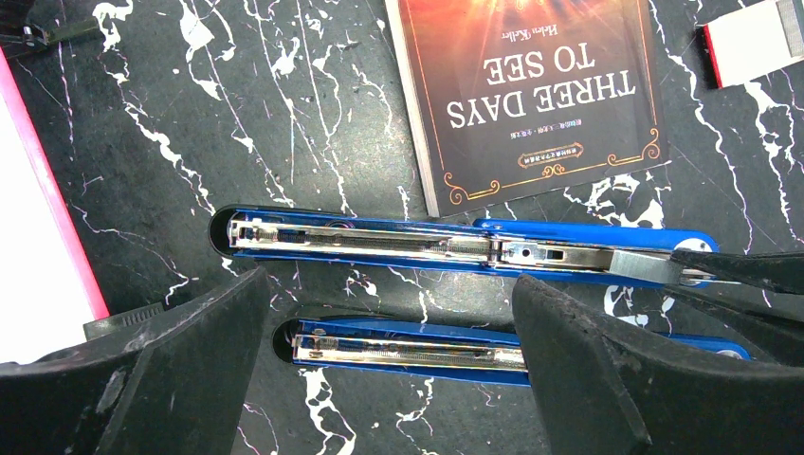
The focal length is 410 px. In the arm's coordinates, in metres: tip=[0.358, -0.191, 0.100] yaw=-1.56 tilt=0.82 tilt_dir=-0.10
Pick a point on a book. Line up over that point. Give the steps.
Book: at (528, 73)
Spot straight below the gripper: (376, 258)
Offset right in the image ≈ 0.083 m
Offset up in the image ≈ 0.098 m
Image right, in the arm's axes = (cos(yaw), sin(yaw)) = (cos(-1.56), sin(-1.56)) = (0.011, -1.000)
Image up, in the arm's axes = (-sin(yaw), cos(yaw)) = (1.000, 0.011)
Move = offset right · image right + offset up · image up = 0.083 · (0.011, -1.000) + 0.098 · (1.000, 0.011) = (0.099, -0.082) m
Goal = tip + move = (0.358, -0.191) + (0.099, -0.082) = (0.457, -0.273) m
Distance to move = √(0.099² + (-0.082)²) = 0.129 m
Lined up before moving (within 0.02 m)? 0.129 ≥ 0.02, so no
